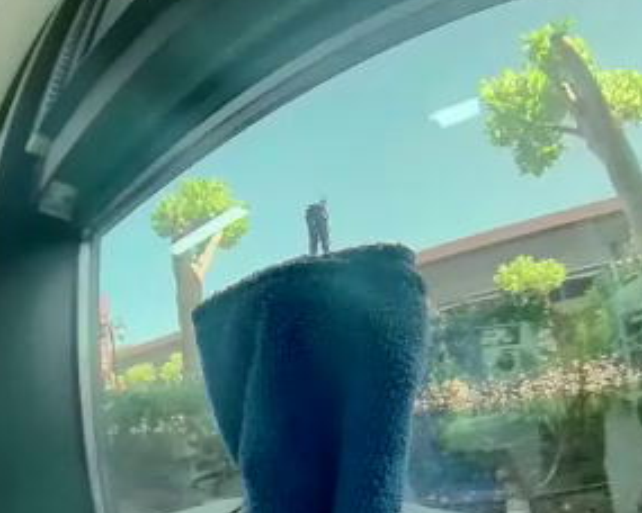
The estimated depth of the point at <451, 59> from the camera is twenty-four centimetres.
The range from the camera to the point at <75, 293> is thirty-six centimetres.
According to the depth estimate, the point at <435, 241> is twenty-two centimetres from the camera.
